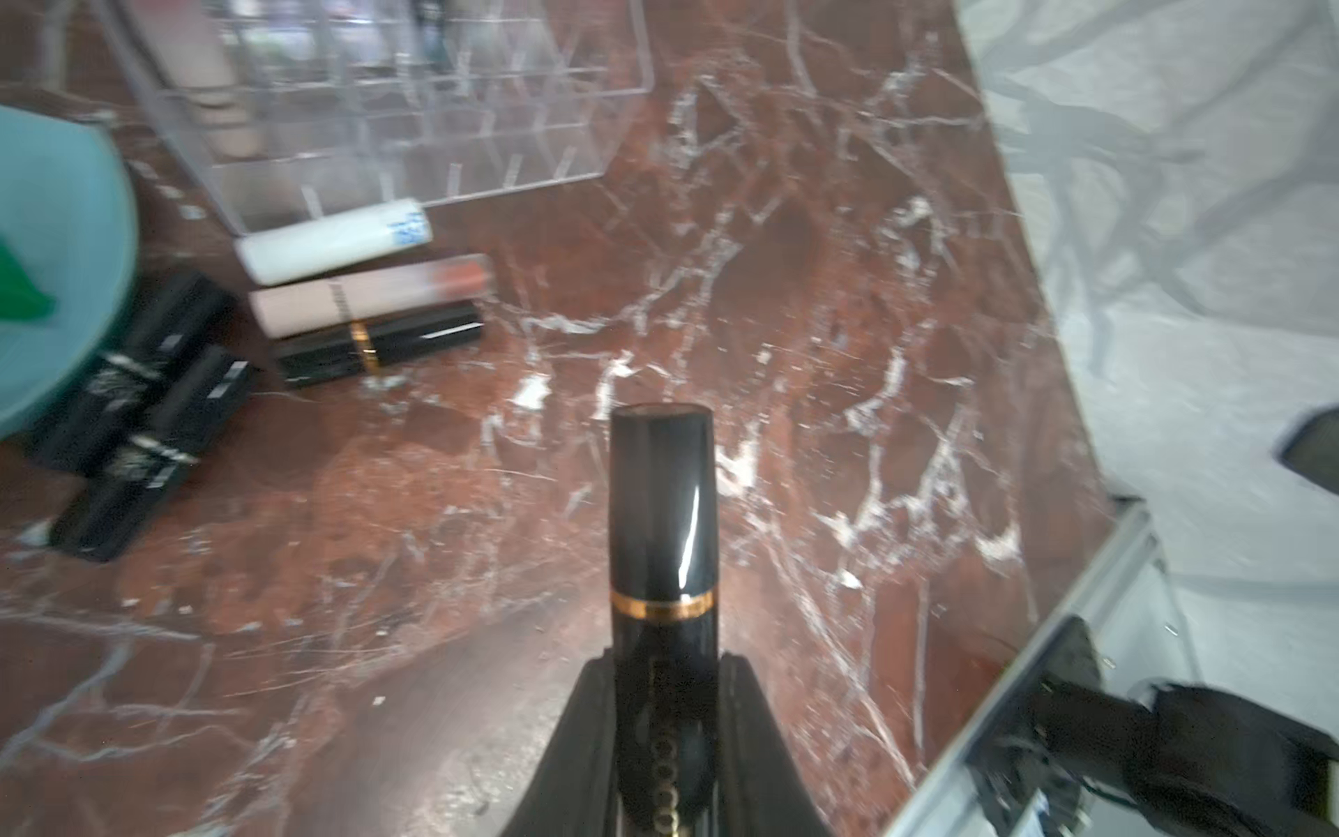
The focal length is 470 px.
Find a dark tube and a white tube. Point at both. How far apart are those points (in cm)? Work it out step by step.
Dark tube: pixel (662, 446), depth ≈ 7.6 cm
White tube: pixel (286, 254), depth ≈ 18.9 cm
Gap across the image ≈ 16.7 cm
Depth gap = 18.9 - 7.6 = 11.3 cm
Distance = sqrt(gap across the image^2 + depth gap^2) = sqrt(16.7^2 + 11.3^2) = 20.2 cm
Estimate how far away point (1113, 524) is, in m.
0.528
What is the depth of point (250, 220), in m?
0.195
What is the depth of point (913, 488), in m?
0.375
